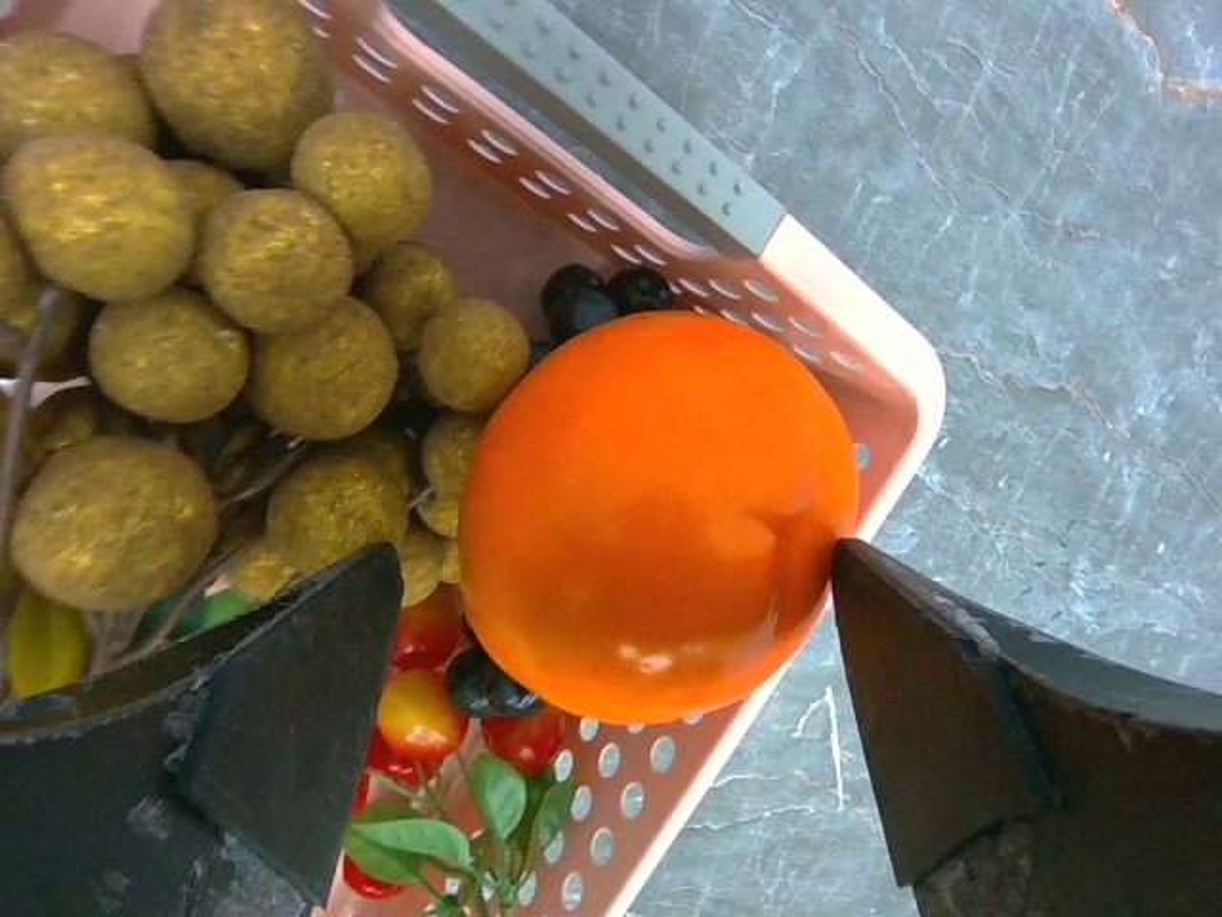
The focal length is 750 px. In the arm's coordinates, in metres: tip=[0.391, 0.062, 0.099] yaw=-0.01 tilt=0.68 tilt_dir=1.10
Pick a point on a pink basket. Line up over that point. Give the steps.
Pink basket: at (520, 209)
Going straight down, the gripper lands at: (610, 553)
Gap right in the picture ≈ 0.002 m
Gap up in the picture ≈ 0.069 m
Picture right, in the arm's axes = (cos(yaw), sin(yaw)) = (cos(-0.01), sin(-0.01)) = (1.000, -0.010)
Picture up, in the arm's axes = (-sin(yaw), cos(yaw)) = (0.010, 1.000)
Move = gap right × picture right + gap up × picture up = 0.002 × (1.000, -0.010) + 0.069 × (0.010, 1.000) = (0.003, 0.069) m
New position = tip + move = (0.391, 0.062) + (0.003, 0.069) = (0.394, 0.131) m
Length of the move = √(0.003² + 0.069²) = 0.069 m
Lined up to begin with (within 0.02 m)? 0.069 ≥ 0.02, so no
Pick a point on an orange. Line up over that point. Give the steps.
Orange: at (659, 497)
Going straight down, the gripper lands at: (610, 553)
Gap right in the picture ≈ 0.001 m
Gap up in the picture ≈ 0.019 m
Picture right, in the arm's axes = (cos(yaw), sin(yaw)) = (cos(-0.01), sin(-0.01)) = (1.000, -0.010)
Picture up, in the arm's axes = (-sin(yaw), cos(yaw)) = (0.010, 1.000)
Move = gap right × picture right + gap up × picture up = 0.001 × (1.000, -0.010) + 0.019 × (0.010, 1.000) = (0.001, 0.019) m
New position = tip + move = (0.391, 0.062) + (0.001, 0.019) = (0.392, 0.081) m
Length of the move = √(0.001² + 0.019²) = 0.019 m
Lined up to begin with (within 0.02 m)? 0.019 < 0.02, so yes
